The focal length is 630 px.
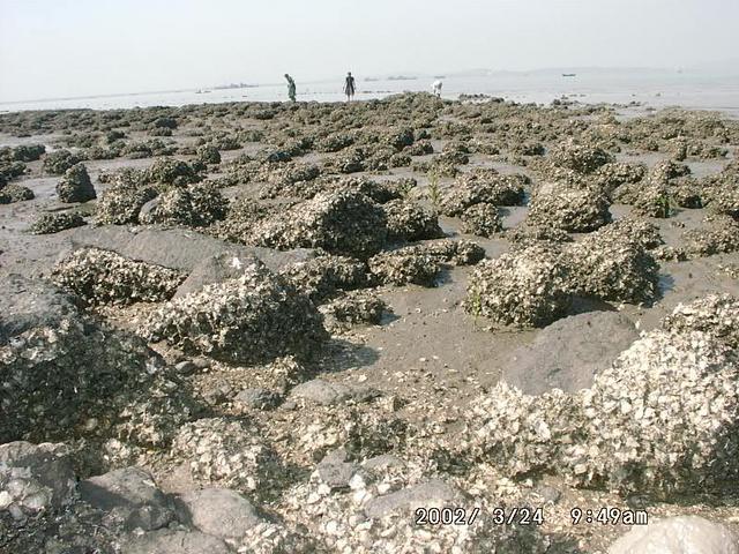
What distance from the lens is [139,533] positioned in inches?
139

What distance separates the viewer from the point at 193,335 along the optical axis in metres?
6.53

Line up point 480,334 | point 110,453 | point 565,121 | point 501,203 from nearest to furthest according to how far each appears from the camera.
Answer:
point 110,453 < point 480,334 < point 501,203 < point 565,121

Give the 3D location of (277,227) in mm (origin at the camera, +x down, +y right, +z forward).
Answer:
(-752, -1407, 9734)

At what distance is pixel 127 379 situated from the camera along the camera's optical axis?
5242 mm

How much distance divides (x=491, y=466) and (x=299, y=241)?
5.52 metres

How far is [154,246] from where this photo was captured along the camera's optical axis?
8.61 m

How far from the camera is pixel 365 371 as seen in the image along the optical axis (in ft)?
21.3

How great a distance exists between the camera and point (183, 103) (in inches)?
2635

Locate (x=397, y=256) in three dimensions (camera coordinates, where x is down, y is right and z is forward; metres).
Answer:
(-0.28, 0.39, 8.85)

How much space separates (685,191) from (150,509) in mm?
11333

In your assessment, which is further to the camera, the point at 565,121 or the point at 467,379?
the point at 565,121

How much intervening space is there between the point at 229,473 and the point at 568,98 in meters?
42.5

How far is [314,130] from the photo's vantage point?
2623 centimetres

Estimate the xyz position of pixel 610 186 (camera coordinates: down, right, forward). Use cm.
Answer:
(-193, 514, 1355)

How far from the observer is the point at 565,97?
4159 cm

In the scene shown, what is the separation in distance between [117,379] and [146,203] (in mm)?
7600

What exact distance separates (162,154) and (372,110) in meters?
14.5

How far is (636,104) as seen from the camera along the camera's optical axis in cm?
3484

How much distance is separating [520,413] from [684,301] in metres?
3.92

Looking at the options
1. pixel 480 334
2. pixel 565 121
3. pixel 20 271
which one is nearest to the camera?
pixel 480 334

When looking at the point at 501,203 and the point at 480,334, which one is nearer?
the point at 480,334

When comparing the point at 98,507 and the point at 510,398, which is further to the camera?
the point at 510,398
